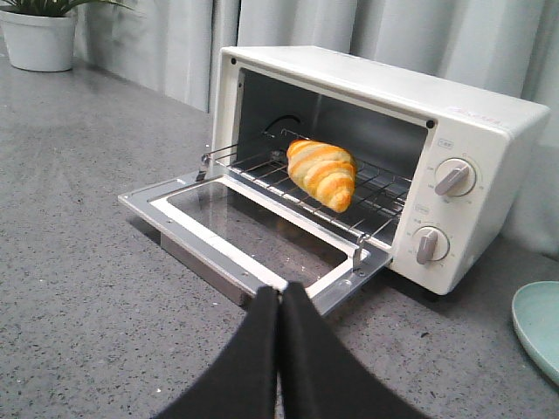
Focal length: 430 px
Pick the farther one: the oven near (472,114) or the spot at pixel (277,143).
spot at pixel (277,143)
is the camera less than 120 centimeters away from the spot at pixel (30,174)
Yes.
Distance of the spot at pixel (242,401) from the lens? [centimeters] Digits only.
6.4
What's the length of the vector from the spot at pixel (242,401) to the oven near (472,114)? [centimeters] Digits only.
40.2
